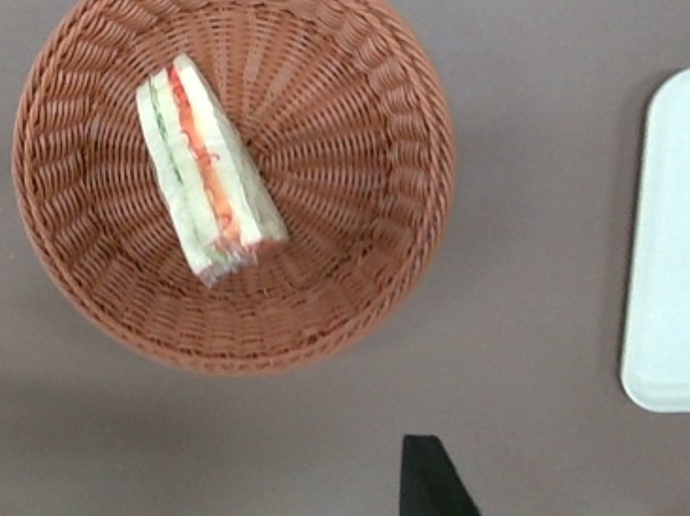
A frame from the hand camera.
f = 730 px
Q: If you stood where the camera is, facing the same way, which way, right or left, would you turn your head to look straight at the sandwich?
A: left
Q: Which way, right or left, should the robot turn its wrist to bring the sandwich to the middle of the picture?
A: left
